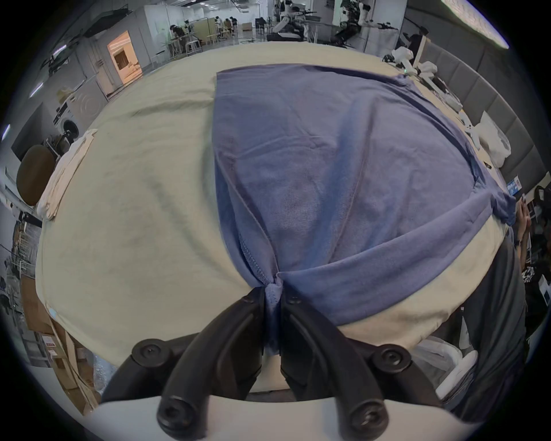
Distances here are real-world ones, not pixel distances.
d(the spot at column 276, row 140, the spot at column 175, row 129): 0.138 meters
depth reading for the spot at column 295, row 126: 0.152 meters
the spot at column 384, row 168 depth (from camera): 0.138 meters
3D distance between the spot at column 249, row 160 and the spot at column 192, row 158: 0.059 meters
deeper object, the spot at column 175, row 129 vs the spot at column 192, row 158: the spot at column 175, row 129
